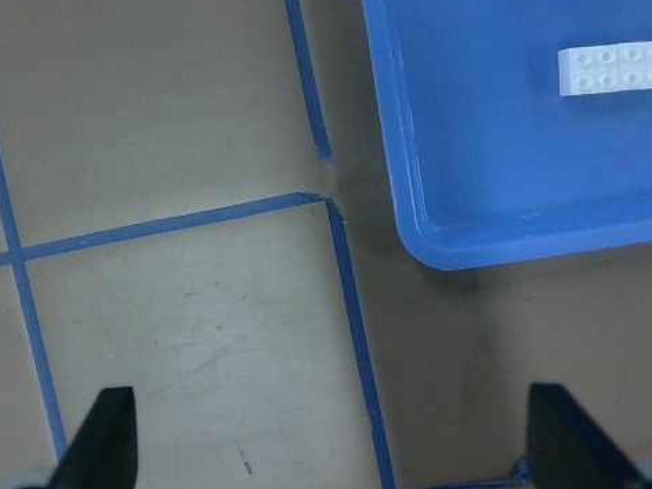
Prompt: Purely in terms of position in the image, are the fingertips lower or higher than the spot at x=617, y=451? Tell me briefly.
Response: The fingertips are higher in the image.

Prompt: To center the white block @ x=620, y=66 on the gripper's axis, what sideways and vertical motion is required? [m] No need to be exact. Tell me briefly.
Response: You'd move 0.21 meters right and 0.09 meters up.

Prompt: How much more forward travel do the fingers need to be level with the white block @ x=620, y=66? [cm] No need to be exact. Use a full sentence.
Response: Only counting the approach direction, the white block @ x=620, y=66 is forward of the fingertip plane by 28 centimeters.

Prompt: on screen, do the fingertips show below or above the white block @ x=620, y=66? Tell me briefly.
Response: In the camera image, the fingertips are below the white block @ x=620, y=66.

